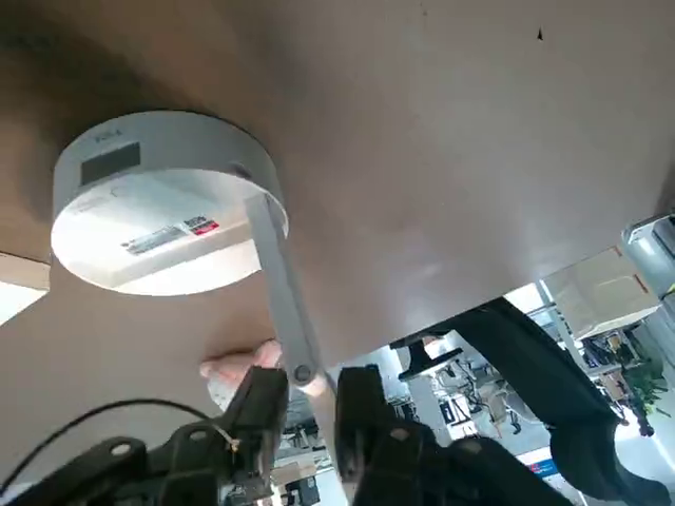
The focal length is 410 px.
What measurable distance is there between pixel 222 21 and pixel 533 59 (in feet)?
0.543

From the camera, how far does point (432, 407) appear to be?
113.39 inches

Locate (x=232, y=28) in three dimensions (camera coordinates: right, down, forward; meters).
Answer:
(-0.044, -0.093, 0.164)

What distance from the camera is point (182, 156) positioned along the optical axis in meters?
0.174

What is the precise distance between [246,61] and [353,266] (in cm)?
23.0

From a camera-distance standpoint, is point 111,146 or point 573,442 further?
point 573,442

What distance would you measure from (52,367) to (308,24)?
0.397 m

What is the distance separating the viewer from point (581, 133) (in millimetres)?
296

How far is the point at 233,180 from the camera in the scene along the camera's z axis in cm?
18.7

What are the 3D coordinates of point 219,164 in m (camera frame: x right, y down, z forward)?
(-0.054, -0.041, 0.182)

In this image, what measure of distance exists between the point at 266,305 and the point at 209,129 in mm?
236

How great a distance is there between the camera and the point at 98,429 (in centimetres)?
62.0

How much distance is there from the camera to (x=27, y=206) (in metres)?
0.213

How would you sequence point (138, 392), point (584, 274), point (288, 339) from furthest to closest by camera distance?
point (584, 274)
point (138, 392)
point (288, 339)

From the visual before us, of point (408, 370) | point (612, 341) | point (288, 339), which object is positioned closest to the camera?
point (288, 339)

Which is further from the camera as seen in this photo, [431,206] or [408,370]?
[408,370]

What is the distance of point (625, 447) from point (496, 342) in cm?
541.2

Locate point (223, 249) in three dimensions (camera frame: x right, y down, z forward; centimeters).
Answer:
(-6.6, -0.5, 23.0)

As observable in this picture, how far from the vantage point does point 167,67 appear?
6.72 inches

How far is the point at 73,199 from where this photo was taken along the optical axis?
169 mm

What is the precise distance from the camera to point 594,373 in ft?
13.658

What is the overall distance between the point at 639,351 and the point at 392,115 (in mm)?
6470

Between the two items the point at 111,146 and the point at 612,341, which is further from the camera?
the point at 612,341
